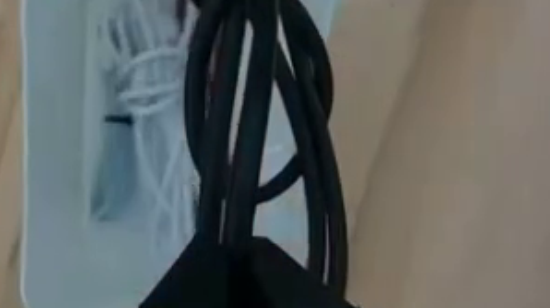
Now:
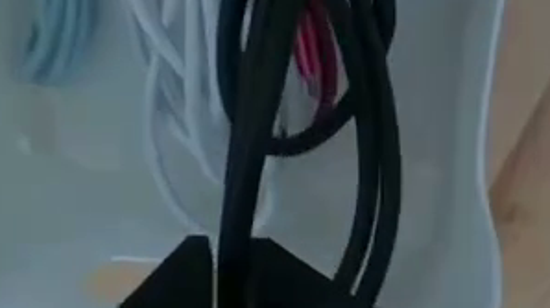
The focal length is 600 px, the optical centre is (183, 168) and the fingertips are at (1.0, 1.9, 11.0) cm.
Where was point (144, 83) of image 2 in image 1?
[152, 218]
